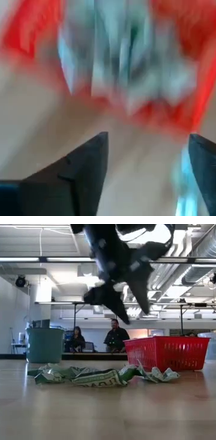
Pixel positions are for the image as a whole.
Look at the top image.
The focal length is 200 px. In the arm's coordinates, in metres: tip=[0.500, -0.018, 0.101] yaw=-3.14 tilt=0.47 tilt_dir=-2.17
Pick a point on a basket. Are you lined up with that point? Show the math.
Basket: at (211, 54)
Where the gripper would land: (119, 131)
Gap right in the image ≈ 0.071 m
Gap up in the image ≈ 0.069 m
Image right, in the arm's axes = (cos(yaw), sin(yaw)) = (cos(-3.14), sin(-3.14)) = (-1.000, -0.002)
Image up, in the arm's axes = (-sin(yaw), cos(yaw)) = (0.002, -1.000)
Move = gap right · image right + gap up · image up = 0.071 · (-1.000, -0.002) + 0.069 · (0.002, -1.000) = (-0.071, -0.069) m
Target = tip + move = (0.500, -0.018) + (-0.071, -0.069) = (0.429, -0.087) m
Distance to move = √((-0.071)² + (-0.069)²) = 0.099 m
Lined up (within 0.02 m)? 0.099 ≥ 0.02, so no
